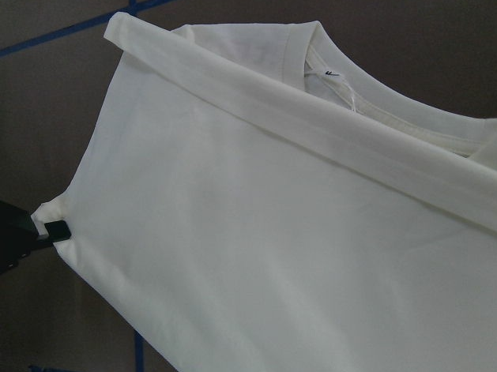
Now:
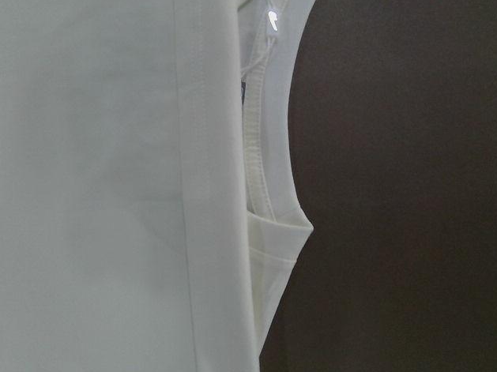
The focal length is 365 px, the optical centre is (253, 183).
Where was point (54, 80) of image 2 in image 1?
[152, 61]
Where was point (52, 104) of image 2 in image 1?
[152, 77]
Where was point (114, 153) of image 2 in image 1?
[188, 103]
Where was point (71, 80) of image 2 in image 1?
[162, 60]
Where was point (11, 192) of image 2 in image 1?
[132, 135]
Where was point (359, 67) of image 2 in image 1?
[351, 18]
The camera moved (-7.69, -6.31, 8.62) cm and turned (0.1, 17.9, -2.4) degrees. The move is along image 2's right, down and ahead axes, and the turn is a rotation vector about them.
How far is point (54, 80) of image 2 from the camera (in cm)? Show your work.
Match in image 1: (152, 61)
Lens distortion: small
Without the rotation = (152, 61) rotated by (-0.1, -17.9, 2.4) degrees = (19, 36)
Parallax in y = 36 - 80 = -44 px
Pixels from centre = 36 - 183 = -147 px
Depth = (focal length × move down - pixels from centre × move ahead) / parallax = (365 × (-6.31) - (-147) × 8.62) / (-44) = (-2303.15 - (-1267.14)) / (-44) = -1036.01 / (-44) = 23.5 cm
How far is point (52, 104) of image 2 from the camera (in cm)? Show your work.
Match in image 1: (152, 77)
Lens distortion: small
Without the rotation = (152, 77) rotated by (-0.1, -17.9, 2.4) degrees = (18, 54)
Parallax in y = 54 - 104 = -50 px
Pixels from centre = 54 - 183 = -129 px
Depth = (focal length × move down - pixels from centre × move ahead) / parallax = (365 × (-6.31) - (-129) × 8.62) / (-50) = (-2303.15 - (-1111.98)) / (-50) = -1191.17 / (-50) = 23.8 cm
